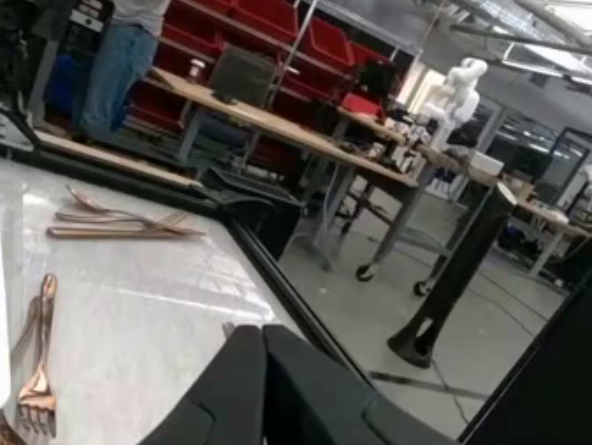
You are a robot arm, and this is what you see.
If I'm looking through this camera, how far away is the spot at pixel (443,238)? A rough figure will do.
~4.2 m.
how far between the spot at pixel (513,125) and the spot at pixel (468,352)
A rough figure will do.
~2.7 m.
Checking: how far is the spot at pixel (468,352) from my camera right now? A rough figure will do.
~3.4 m.
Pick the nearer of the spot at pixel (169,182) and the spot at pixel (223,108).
The spot at pixel (169,182).
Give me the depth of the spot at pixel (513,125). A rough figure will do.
~5.3 m.
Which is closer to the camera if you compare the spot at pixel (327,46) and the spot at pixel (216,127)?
The spot at pixel (216,127).
